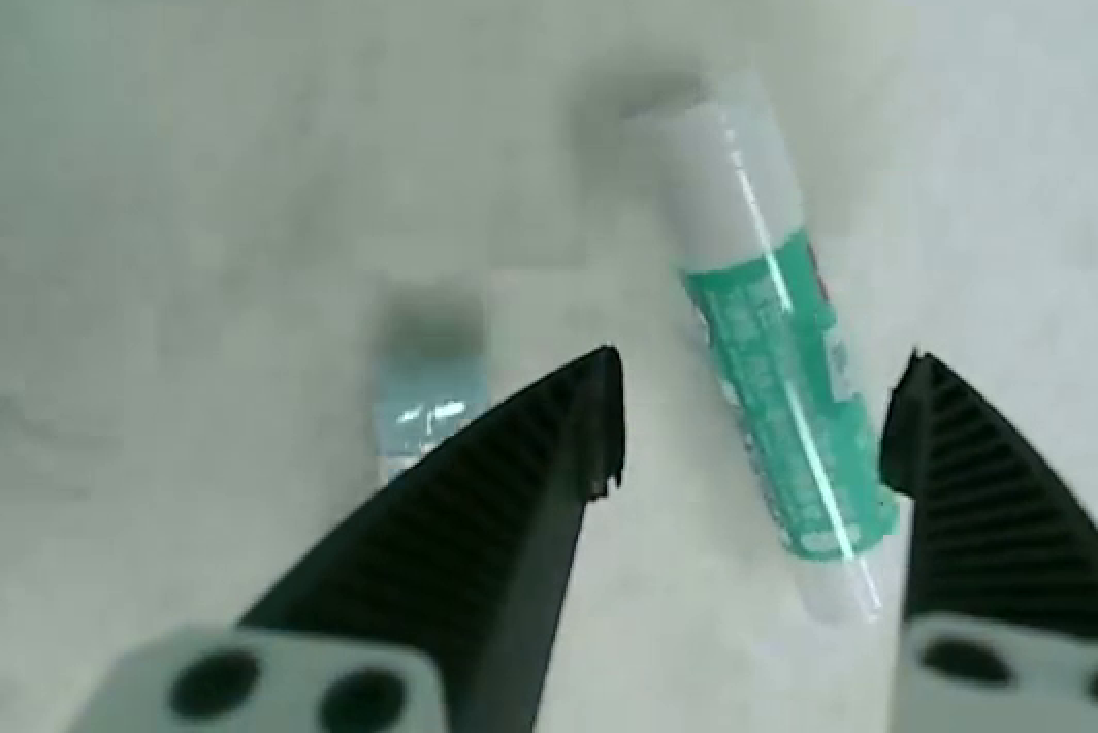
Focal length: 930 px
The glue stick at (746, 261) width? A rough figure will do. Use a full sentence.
To grasp the glue stick at (746, 261), the gripper must open about 2 cm.
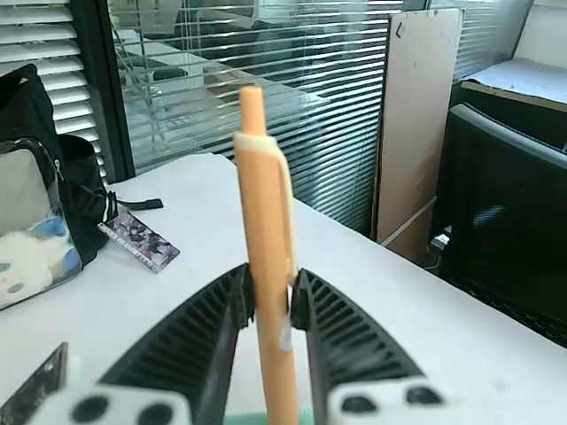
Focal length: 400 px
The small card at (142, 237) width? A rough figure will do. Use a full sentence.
To grasp the small card at (142, 237), the gripper must open about 4 cm.
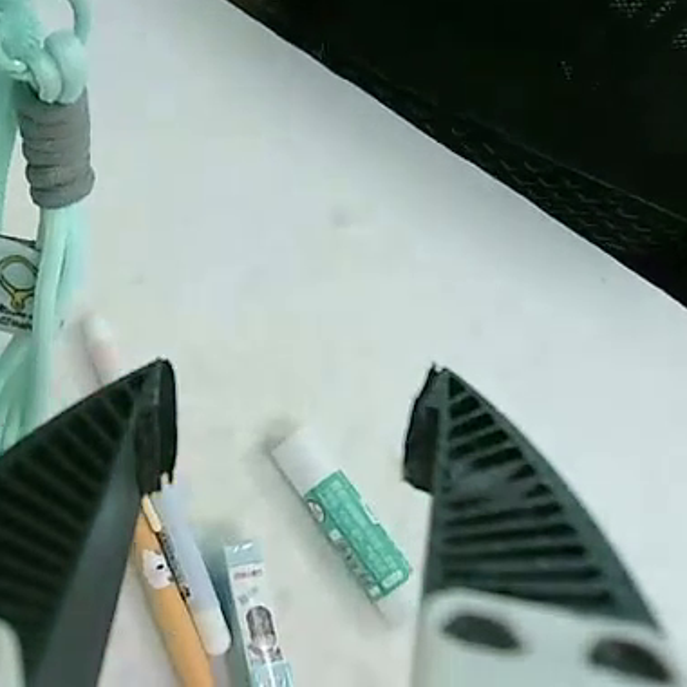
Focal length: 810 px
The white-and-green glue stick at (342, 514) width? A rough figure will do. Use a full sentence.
To grasp the white-and-green glue stick at (342, 514), the gripper must open about 2 cm.
